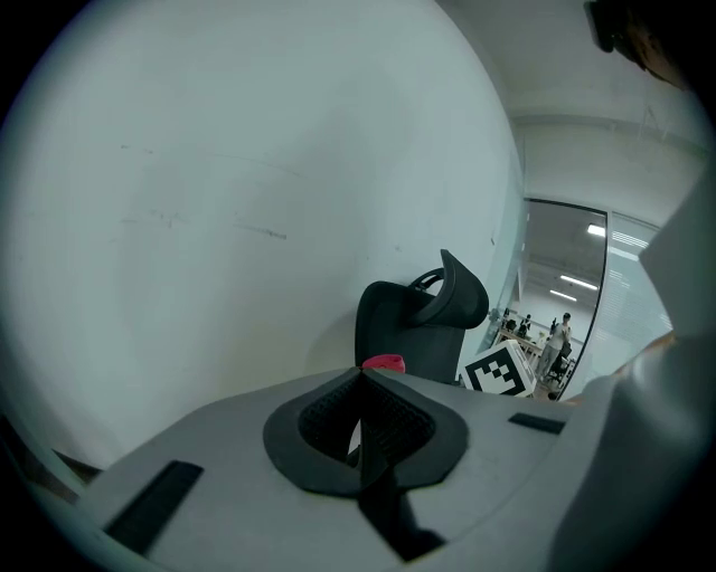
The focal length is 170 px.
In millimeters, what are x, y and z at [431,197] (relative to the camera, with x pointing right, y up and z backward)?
(206, 252, -428)

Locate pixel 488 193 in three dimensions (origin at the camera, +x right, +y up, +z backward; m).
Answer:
(0.663, 0.470, -0.678)

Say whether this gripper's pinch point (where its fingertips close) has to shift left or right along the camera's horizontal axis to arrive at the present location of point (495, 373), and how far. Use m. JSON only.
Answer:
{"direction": "right", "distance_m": 0.137}

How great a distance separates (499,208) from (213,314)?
1.379 m

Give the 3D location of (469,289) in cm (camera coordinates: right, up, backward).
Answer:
(30.9, -1.4, -42.5)

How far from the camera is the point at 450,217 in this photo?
1.661 ft

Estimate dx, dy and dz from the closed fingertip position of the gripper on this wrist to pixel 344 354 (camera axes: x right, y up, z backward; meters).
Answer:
(-0.044, -0.113, -0.274)

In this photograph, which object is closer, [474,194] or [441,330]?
[441,330]

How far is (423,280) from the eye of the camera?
468 mm

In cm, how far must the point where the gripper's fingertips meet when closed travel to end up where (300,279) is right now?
21.7

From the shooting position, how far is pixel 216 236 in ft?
0.636

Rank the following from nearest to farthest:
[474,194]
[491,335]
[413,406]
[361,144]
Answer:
1. [413,406]
2. [361,144]
3. [474,194]
4. [491,335]

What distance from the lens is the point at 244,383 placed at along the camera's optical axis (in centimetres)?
26.0

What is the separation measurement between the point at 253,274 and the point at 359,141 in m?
0.316

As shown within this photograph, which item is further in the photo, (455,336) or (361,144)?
(455,336)

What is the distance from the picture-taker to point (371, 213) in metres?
0.335

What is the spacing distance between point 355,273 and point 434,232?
299 mm

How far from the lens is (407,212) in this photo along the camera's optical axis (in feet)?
1.283

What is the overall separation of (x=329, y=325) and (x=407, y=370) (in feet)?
0.687

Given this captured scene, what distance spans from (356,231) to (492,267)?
1.060 meters

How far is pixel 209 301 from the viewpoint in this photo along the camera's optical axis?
206 millimetres

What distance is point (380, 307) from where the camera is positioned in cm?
30.9

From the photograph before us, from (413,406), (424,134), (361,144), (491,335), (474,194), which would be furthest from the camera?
(491,335)

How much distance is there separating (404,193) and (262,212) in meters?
0.315

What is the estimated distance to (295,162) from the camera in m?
0.227

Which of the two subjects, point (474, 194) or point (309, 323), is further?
point (474, 194)

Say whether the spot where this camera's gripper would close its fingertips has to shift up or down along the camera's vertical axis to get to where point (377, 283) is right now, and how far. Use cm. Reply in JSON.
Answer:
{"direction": "up", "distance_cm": 5.7}
